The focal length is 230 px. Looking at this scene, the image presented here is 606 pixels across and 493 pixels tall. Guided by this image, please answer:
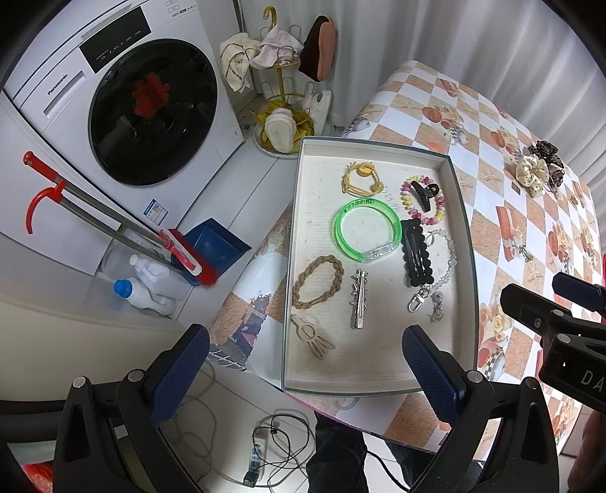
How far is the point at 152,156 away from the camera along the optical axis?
23.19 inches

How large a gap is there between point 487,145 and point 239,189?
924 millimetres

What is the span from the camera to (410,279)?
9.81 inches

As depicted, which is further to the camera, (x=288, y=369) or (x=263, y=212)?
(x=263, y=212)

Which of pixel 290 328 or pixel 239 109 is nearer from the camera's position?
pixel 290 328

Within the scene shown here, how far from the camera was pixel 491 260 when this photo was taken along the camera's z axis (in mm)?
257

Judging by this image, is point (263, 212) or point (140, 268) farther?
point (263, 212)

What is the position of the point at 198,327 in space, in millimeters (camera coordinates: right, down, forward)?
(-49, 31, 95)

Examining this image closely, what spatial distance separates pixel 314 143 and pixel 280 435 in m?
0.879

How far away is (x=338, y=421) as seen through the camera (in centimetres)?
21.9

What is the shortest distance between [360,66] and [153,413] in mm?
1010

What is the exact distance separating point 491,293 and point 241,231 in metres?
0.860

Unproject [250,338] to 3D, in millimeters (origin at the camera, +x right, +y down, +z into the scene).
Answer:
(-61, 87, 244)

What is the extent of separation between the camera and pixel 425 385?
0.078 m

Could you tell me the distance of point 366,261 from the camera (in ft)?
0.830

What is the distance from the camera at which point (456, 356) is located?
22.1 centimetres

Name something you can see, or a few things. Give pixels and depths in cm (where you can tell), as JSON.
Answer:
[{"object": "shallow grey tray", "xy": [460, 212], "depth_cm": 24.8}, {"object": "yellow tie", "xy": [362, 178]}, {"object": "green bangle", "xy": [367, 230]}, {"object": "washing machine", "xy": [125, 102]}, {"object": "braided tan band", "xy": [318, 281]}, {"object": "broom", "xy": [128, 223], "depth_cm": 45.9}]

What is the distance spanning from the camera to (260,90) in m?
1.094
